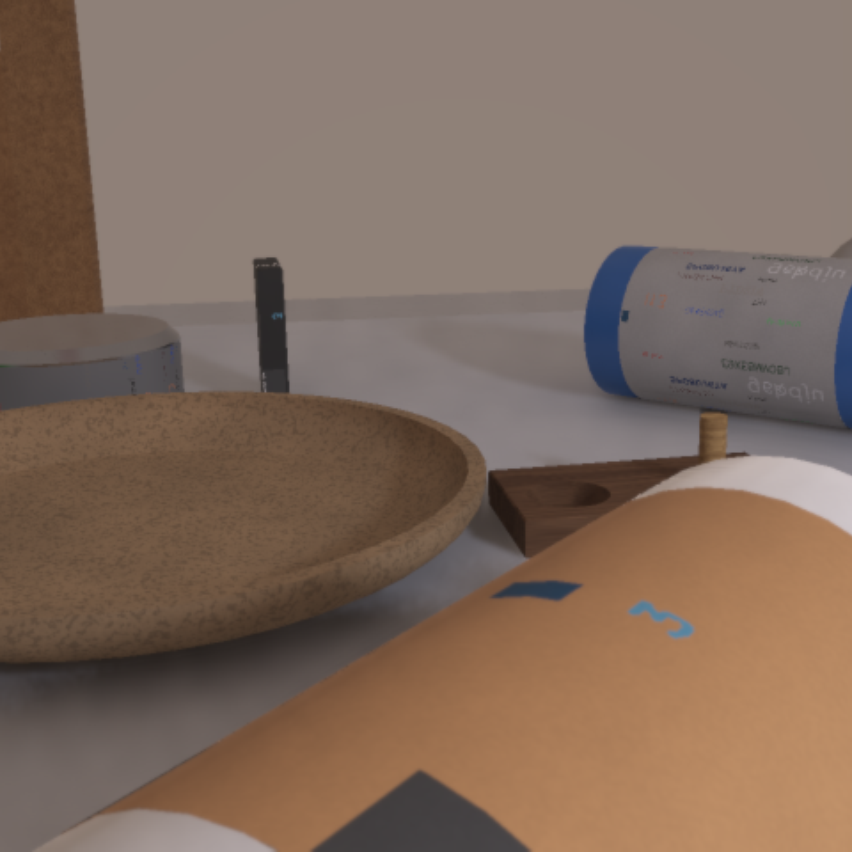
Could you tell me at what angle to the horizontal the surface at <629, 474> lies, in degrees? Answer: 0°
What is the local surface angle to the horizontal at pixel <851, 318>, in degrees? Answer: 62°
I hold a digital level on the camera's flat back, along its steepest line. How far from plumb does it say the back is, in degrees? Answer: 15°
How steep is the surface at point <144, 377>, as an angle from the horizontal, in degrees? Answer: 90°
